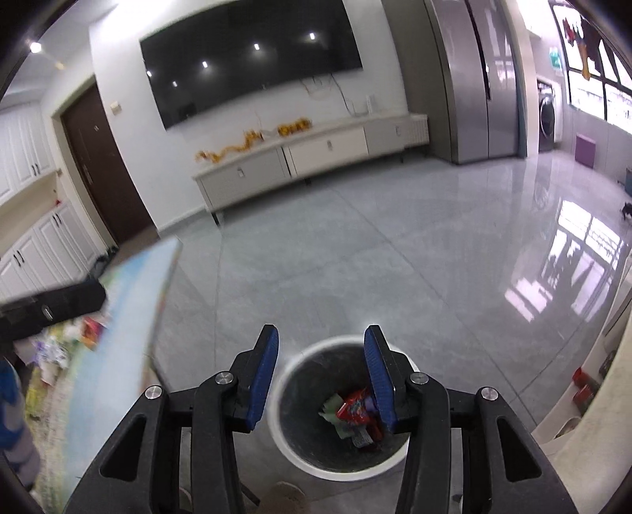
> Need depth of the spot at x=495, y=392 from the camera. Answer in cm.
6.1
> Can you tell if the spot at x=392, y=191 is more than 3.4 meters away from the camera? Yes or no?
no
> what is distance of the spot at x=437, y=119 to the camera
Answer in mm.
1463
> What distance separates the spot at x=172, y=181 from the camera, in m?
1.603
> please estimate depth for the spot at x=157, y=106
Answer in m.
1.156
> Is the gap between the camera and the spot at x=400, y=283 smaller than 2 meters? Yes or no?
yes
